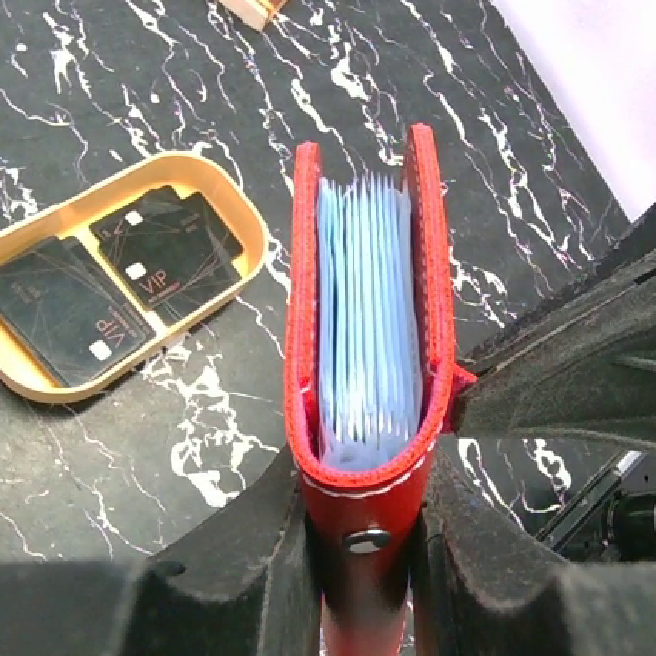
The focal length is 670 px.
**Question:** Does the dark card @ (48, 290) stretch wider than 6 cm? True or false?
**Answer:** true

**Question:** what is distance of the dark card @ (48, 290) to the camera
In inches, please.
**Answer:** about 15.7 in

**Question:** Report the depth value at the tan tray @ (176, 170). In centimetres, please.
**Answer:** about 45.9 cm

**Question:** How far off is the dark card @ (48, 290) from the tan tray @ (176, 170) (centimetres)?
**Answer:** about 12.2 cm

